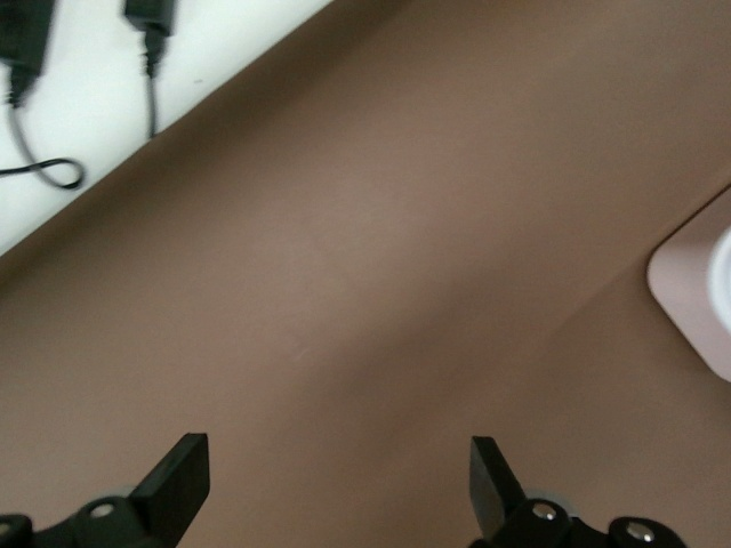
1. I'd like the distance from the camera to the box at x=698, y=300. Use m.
Approx. 0.416 metres.
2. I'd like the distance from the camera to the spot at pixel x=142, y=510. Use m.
Approx. 0.113 metres.
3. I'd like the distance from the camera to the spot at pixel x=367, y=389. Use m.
Approx. 0.506 metres.
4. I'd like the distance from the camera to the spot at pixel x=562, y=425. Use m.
Approx. 0.514 metres.
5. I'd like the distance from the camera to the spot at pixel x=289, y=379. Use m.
Approx. 0.503 metres.
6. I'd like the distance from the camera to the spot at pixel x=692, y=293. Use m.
Approx. 0.421 metres.
